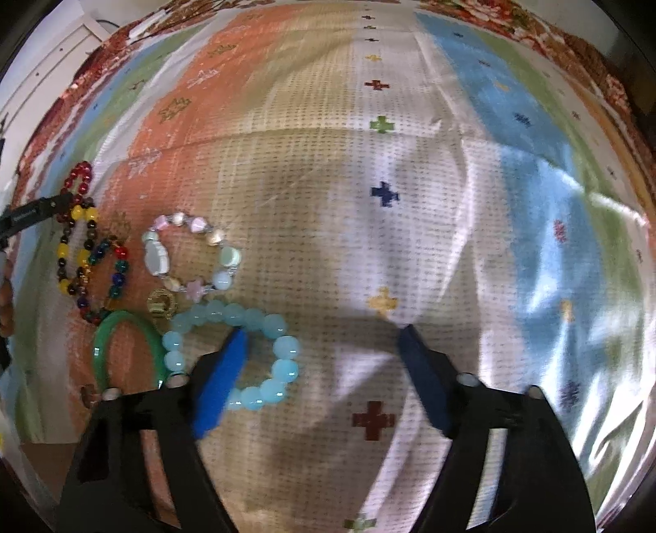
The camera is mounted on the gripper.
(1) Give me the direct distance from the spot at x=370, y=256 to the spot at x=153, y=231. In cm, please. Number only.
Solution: 13.0
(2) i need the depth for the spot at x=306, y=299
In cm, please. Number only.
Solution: 11.8
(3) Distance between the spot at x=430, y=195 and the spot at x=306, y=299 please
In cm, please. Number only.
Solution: 8.7
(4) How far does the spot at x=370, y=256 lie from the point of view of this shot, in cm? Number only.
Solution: 12.1
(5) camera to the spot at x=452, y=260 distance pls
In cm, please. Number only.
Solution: 11.8
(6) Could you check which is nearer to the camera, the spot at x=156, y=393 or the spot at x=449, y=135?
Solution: spot at x=156, y=393
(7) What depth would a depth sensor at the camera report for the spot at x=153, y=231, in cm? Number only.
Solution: 12.9
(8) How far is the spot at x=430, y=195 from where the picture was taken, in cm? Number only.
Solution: 12.8
